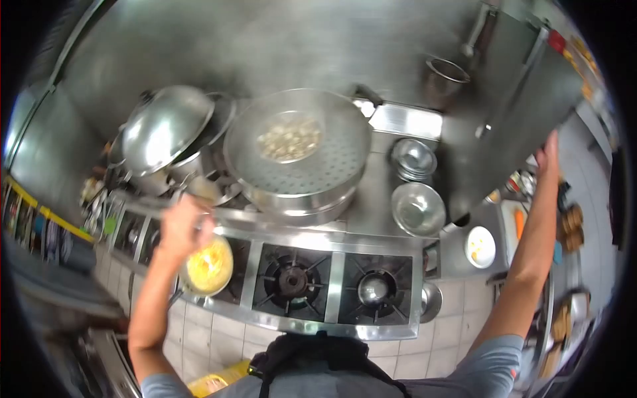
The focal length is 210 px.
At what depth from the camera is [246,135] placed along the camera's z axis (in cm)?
58.1

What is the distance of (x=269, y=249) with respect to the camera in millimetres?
842

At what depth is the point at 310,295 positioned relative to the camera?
76.3 cm

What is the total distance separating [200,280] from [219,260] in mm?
136

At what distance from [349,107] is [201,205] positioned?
1.588 feet

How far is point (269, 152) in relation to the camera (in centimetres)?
56.8

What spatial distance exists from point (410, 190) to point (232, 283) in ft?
2.653

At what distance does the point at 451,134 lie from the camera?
2.078ft

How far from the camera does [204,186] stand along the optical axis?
626 mm

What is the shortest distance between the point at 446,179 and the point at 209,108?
0.913 meters

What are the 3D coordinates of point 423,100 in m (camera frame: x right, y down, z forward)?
(0.400, -0.357, 0.611)

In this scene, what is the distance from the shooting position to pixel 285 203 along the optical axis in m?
0.635

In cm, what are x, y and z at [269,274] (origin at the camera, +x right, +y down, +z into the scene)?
(-18.6, 31.6, 79.1)

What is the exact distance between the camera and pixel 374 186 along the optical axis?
0.799 meters

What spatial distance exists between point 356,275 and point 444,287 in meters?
1.001

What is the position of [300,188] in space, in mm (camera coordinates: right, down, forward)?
(-40, -25, 572)

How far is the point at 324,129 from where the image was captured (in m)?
0.609

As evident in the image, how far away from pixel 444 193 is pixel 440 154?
0.523ft
